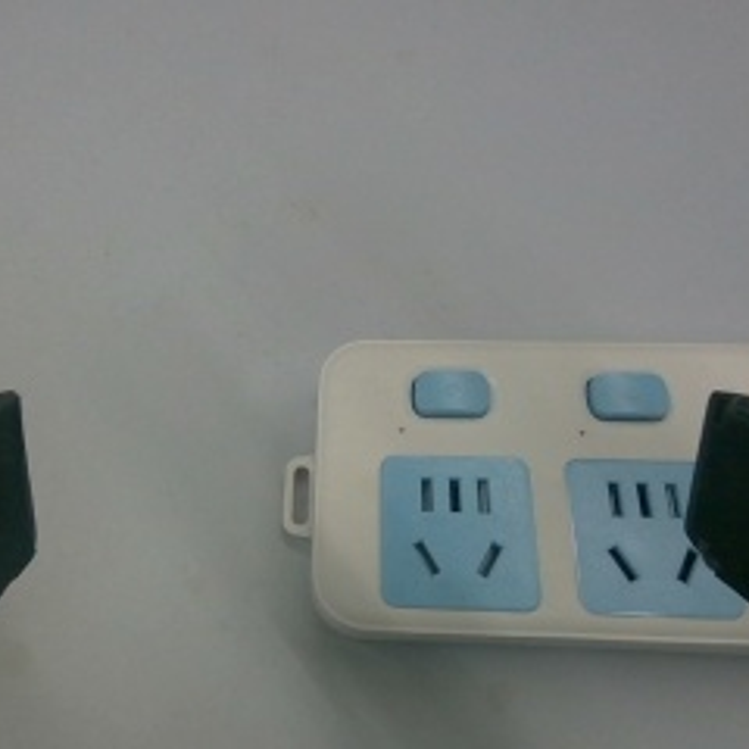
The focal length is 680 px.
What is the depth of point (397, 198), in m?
0.23
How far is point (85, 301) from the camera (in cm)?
21.8
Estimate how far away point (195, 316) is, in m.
0.21
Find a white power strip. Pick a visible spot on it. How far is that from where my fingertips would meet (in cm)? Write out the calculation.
Where the fingertips would meet: pixel (352, 413), depth ≈ 11.2 cm
White power strip: pixel (494, 475), depth ≈ 15.7 cm
Forward = object depth - fingertip depth = 15.7 - 11.2 = 4.5 cm
Right of the fingertips ≈ 3.6 cm
Down from the fingertips ≈ 1.7 cm
Total distance = √(forward² + right² + down²) = √(4.5² + 3.6² + 1.7²) = 6.0 cm
